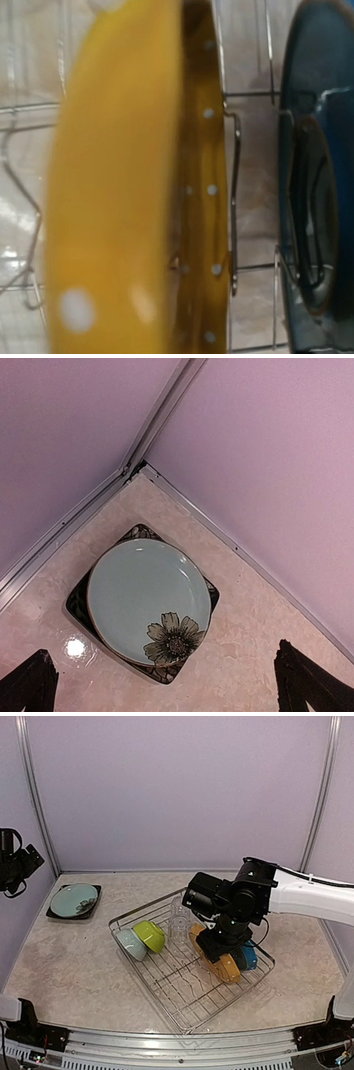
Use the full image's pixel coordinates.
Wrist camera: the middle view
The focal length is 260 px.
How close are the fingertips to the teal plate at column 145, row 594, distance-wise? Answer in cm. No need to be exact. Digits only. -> 29
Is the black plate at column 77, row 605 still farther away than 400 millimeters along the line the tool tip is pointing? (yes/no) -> No
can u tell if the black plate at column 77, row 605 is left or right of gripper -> left
